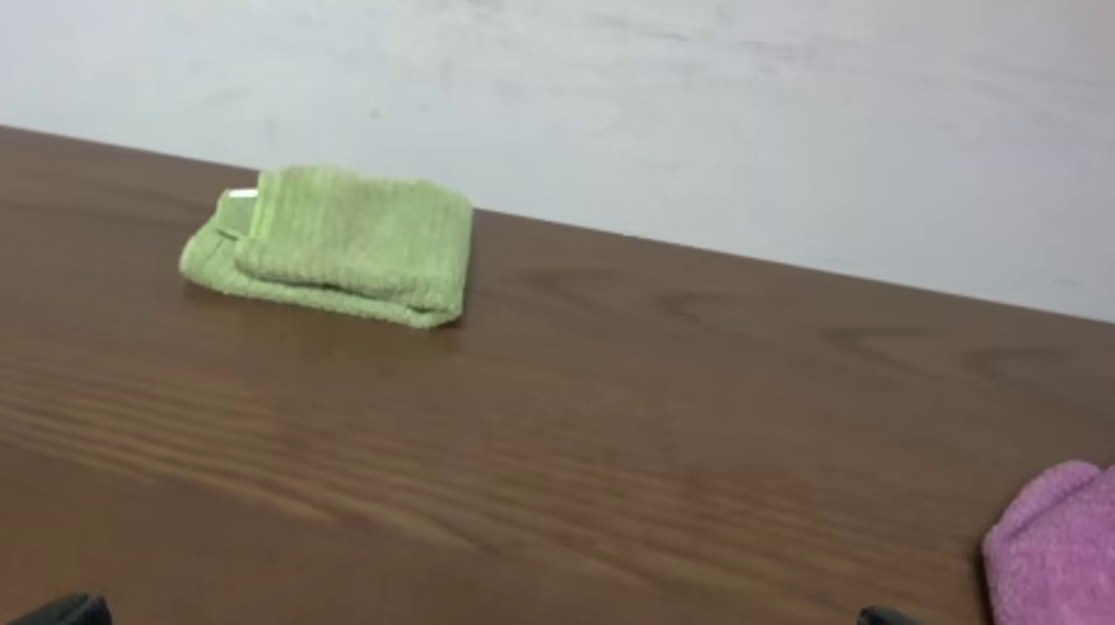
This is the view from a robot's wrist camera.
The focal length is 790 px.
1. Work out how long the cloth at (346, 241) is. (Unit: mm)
159
